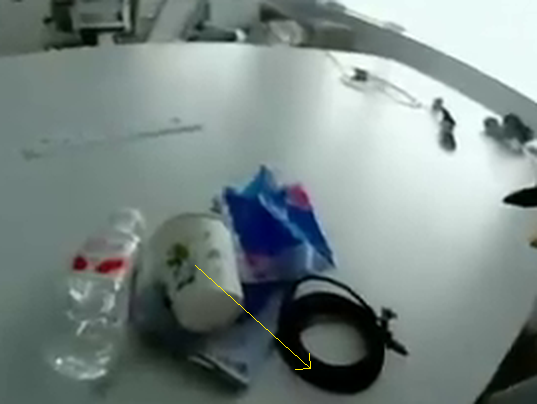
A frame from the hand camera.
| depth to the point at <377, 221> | 57.8 centimeters. |
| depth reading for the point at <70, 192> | 46.3 centimeters. |
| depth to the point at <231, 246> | 35.0 centimeters. |
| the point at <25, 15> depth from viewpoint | 254.2 centimeters. |
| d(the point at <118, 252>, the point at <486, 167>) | 95.7 centimeters. |
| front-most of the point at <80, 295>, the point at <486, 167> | The point at <80, 295>. |
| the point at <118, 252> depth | 32.0 centimeters. |
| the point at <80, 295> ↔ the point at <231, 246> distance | 13.0 centimeters. |
